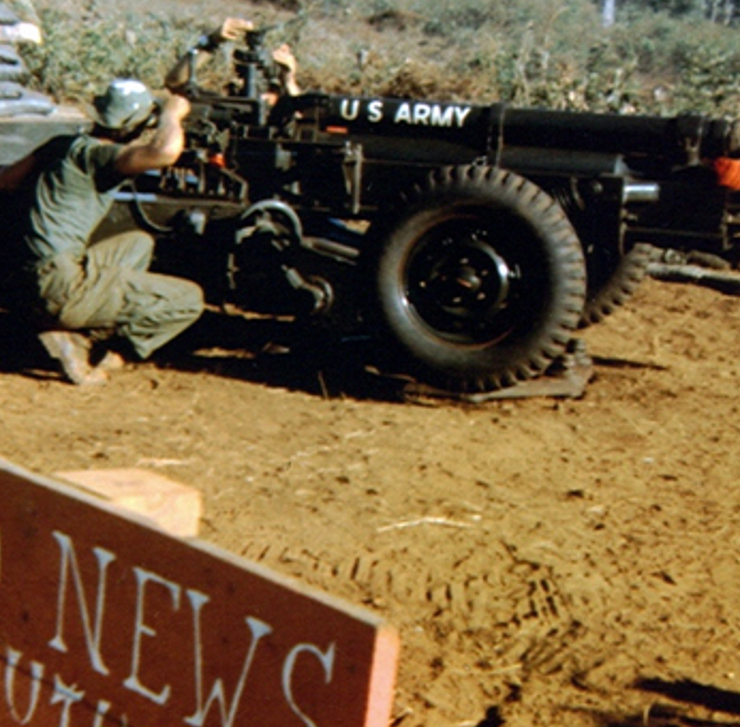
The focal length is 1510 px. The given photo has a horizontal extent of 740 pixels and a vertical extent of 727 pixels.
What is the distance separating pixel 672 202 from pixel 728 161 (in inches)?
13.2

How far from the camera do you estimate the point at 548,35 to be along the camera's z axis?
21.3 metres

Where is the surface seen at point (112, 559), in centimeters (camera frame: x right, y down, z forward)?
(-26, 19, 149)

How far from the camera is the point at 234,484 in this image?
229 inches

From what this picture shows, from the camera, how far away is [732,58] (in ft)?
68.7

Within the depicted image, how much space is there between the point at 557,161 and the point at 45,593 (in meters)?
6.33

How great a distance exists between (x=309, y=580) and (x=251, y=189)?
11.6 ft

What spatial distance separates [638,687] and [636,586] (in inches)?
31.0

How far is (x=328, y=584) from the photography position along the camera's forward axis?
15.9ft

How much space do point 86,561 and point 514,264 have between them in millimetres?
5730

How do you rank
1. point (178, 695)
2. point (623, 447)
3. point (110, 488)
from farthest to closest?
point (623, 447) → point (110, 488) → point (178, 695)

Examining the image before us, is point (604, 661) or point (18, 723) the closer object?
point (18, 723)

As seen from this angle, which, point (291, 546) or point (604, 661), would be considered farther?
point (291, 546)

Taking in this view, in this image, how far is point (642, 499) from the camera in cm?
591

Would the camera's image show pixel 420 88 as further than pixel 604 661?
Yes

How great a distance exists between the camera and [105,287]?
733 cm

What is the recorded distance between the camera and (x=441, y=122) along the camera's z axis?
311 inches

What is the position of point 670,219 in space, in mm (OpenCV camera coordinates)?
(1524, -731, 7744)

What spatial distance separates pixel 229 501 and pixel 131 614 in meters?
4.14

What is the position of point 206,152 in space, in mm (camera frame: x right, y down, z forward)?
(-870, -1118, 8082)

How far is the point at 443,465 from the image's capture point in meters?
6.22

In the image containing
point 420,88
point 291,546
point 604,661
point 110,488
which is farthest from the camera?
point 420,88

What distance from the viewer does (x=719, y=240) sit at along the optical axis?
770 centimetres
